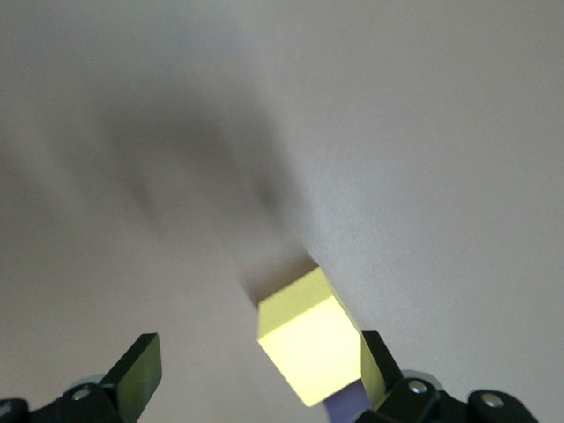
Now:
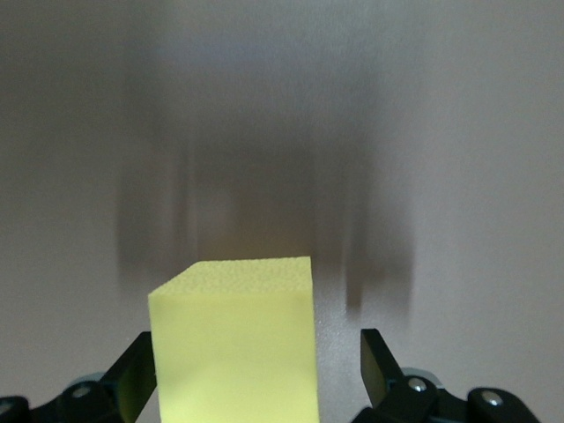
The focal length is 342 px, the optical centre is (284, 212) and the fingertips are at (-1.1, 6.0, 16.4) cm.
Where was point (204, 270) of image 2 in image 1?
[269, 309]
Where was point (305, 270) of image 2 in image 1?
[323, 281]
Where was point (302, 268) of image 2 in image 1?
[321, 280]
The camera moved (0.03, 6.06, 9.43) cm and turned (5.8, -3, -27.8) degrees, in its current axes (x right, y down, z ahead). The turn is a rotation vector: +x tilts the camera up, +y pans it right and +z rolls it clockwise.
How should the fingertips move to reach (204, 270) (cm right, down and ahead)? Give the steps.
Same point in image 1: (269, 309)
Lens distortion: small
Without the rotation = (269, 309) rotated by (-5.8, 3, 27.8) degrees = (233, 331)
Shift in y = 331 - 270 = 61 px
Pixels from centre = 331 - 212 = 119 px
Depth = (focal length × move down - pixels from centre × move ahead) / shift = (342 × 6.06 - 119 × 9.43) / 61 = (2072.52 - 1122.17) / 61 = 950.35 / 61 = 15.6 cm
Right of the camera = (x - centre x) × depth / focal length = (204 - 284) × 15.6 / 342 = -3.6 cm
Down from the camera = (y - centre y) × depth / focal length = (270 - 212) × 15.6 / 342 = 2.6 cm
Offset = (right, down, depth) - fingertips = (-3.6, 2.6, 15.6) - (-1.1, 6.0, 16.4) = (-2.5, -3.4, -0.8) cm
Between the fingers? no
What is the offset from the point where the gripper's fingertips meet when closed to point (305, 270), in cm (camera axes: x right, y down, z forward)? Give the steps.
Same point in image 1: (323, 281)
Lens distortion: small
Without the rotation = (323, 281) rotated by (-5.8, 3, 27.8) degrees = (295, 332)
Shift in y = 332 - 270 = 62 px
Pixels from centre = 332 - 212 = 120 px
Depth = (focal length × move down - pixels from centre × move ahead) / shift = (342 × 6.06 - 120 × 9.43) / 62 = (2072.52 - 1131.6) / 62 = 940.92 / 62 = 15.2 cm
Right of the camera = (x - centre x) × depth / focal length = (305 - 284) × 15.2 / 342 = 0.9 cm
Down from the camera = (y - centre y) × depth / focal length = (270 - 212) × 15.2 / 342 = 2.6 cm
Offset = (right, down, depth) - fingertips = (0.9, 2.6, 15.2) - (-1.1, 6.0, 16.4) = (2.0, -3.4, -1.2) cm
Between the fingers? no
